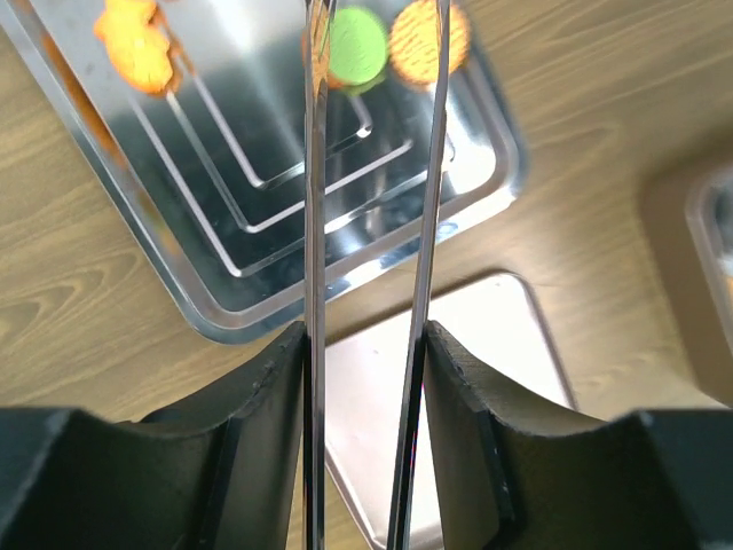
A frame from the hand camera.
Roughly how far is pixel <290, 499> from pixel <570, 83> in the actual scene?
12.4 in

Can you tell how far pixel <570, 83> is from the camera?
12.0 in

depth from camera for pixel <290, 499>
4.5 in

What's the camera's distance to pixel <675, 370>?
13.5 in

At what distance from the camera does pixel <258, 377> appear?
3.8 in

